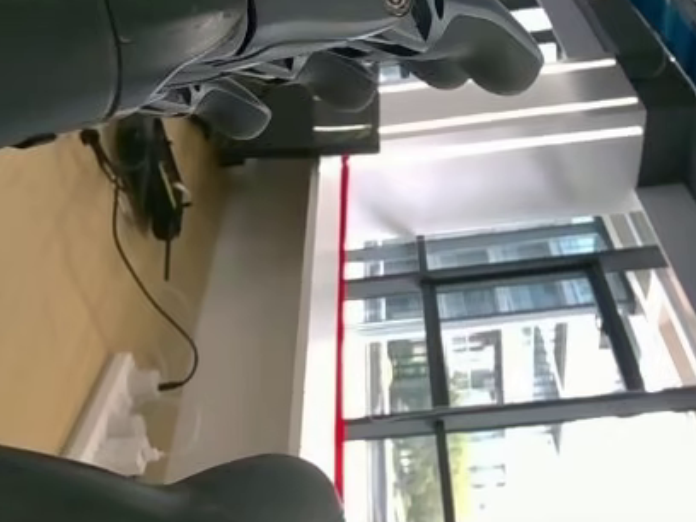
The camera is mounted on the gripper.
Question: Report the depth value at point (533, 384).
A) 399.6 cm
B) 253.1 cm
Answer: A

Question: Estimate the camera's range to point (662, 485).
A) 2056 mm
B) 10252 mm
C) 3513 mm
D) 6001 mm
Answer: C

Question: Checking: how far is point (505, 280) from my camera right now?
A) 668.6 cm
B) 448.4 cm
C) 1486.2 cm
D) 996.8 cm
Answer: B

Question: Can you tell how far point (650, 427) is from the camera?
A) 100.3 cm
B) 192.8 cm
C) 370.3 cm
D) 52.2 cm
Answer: C

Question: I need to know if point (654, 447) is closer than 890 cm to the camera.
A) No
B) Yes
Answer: B

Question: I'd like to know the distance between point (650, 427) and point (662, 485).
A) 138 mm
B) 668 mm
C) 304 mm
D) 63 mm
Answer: C

